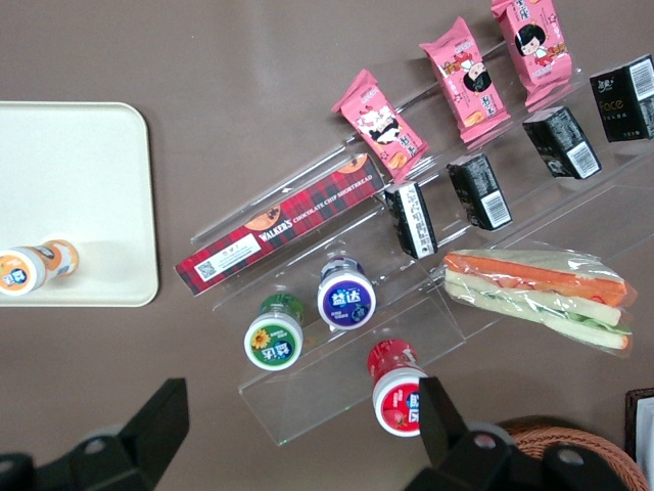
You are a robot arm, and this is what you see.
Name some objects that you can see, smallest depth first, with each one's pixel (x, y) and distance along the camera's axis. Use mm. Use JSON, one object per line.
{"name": "wrapped sandwich", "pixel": [573, 295], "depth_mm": 306}
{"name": "small black box", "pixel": [558, 138], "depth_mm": 370}
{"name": "small black box", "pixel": [623, 96], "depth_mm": 374}
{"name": "small black box", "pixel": [473, 179], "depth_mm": 377}
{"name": "small black box", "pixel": [407, 206], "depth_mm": 382}
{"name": "red plaid cookie box", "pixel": [359, 179], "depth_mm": 407}
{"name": "pink snack packet", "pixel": [532, 34], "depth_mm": 424}
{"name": "pink snack packet", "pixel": [460, 71], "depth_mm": 430}
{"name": "pink snack packet", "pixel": [365, 106], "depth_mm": 437}
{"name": "white tray", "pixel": [77, 173], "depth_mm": 507}
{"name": "brown wicker basket", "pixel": [531, 440], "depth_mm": 529}

